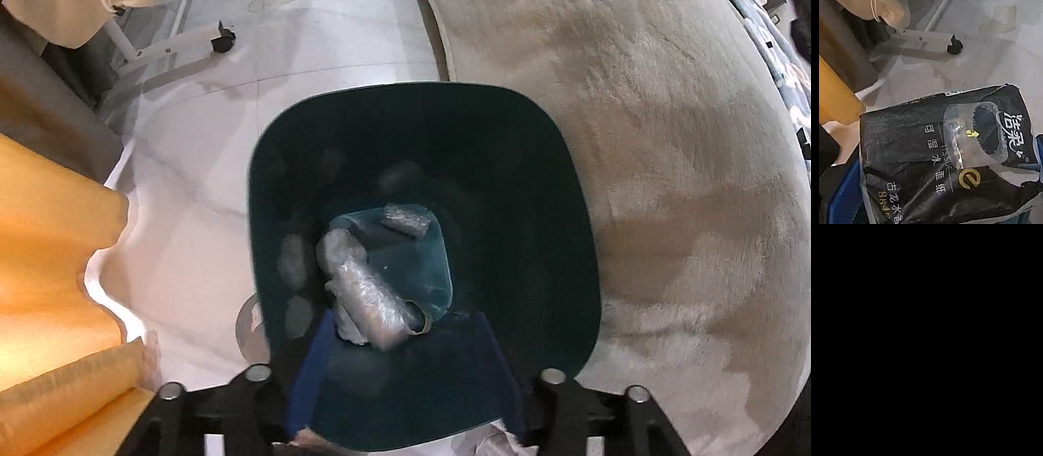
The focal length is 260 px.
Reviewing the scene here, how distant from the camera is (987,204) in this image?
9.2cm

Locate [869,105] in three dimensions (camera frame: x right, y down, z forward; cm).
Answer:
(-19.8, -1.9, 81.4)

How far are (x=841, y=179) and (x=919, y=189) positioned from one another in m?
0.03

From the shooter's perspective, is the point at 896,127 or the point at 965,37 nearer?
the point at 896,127

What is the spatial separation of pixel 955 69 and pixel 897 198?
702mm

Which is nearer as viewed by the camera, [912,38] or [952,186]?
[952,186]

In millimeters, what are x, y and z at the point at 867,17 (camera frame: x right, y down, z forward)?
(-157, -223, 582)

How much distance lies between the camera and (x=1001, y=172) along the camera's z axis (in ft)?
0.31

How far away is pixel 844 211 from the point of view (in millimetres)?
85

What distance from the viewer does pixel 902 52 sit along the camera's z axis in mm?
883

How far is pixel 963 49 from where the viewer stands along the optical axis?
2.633 feet

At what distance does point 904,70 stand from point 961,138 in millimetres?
757

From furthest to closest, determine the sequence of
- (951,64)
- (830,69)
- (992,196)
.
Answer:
(951,64)
(830,69)
(992,196)

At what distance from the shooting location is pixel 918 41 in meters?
0.89

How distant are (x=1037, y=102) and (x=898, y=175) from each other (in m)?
0.61

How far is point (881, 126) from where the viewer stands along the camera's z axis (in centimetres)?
10.9

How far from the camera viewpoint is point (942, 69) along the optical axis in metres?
0.79

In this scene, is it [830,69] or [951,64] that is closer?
[830,69]

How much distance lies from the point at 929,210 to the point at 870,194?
24 millimetres

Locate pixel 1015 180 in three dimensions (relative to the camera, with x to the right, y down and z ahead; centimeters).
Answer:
(3.2, 2.7, 9.4)

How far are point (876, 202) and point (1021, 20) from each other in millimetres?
837

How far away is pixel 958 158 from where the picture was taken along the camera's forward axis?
0.10 metres

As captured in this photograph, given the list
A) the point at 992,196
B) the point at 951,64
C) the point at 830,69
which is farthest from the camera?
the point at 951,64
